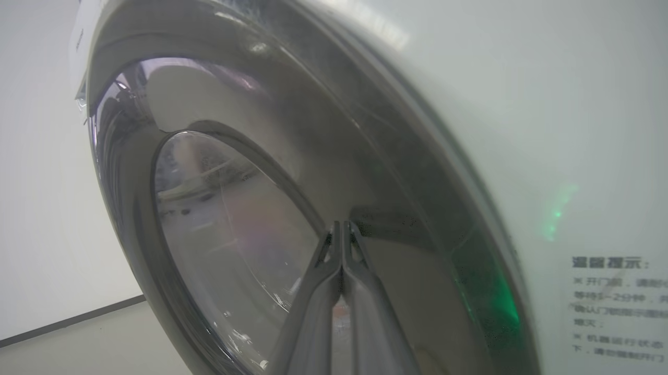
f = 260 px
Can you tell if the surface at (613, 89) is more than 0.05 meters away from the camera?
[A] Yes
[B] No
A
